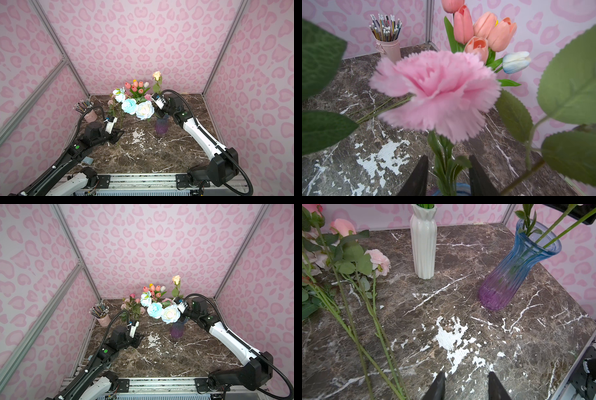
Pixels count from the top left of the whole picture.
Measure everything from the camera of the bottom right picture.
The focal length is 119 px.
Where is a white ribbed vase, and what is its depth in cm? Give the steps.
Position in the image: (424, 241)
Opposite edges: (411, 241), (436, 241)
Span in pixels = 436 - 411 = 25 px
True span: about 5.8 cm
Depth = focal length * true span / span in pixels = 119 * 5.8 / 25 = 27.6 cm
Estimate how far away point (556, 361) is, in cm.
38.1
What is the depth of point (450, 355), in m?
0.301
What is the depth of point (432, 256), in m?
0.323
